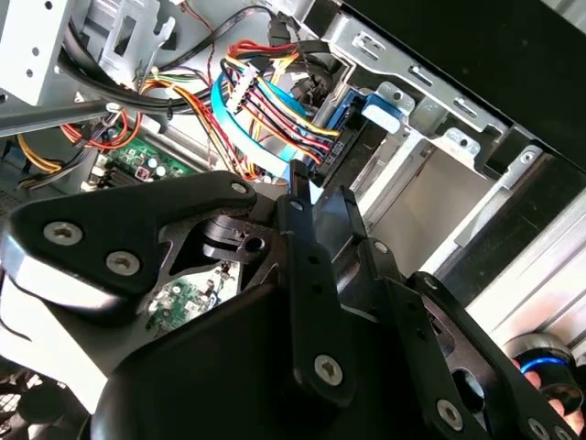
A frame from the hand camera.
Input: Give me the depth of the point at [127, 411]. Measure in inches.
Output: 2.1 in.
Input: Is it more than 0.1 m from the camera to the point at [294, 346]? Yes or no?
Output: No.
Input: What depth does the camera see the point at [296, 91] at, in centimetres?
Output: 28.6 cm.
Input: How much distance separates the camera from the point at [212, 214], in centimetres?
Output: 10.0 cm.
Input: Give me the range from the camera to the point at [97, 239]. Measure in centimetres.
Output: 7.2 cm.
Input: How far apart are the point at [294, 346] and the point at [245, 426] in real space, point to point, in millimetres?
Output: 15 mm.
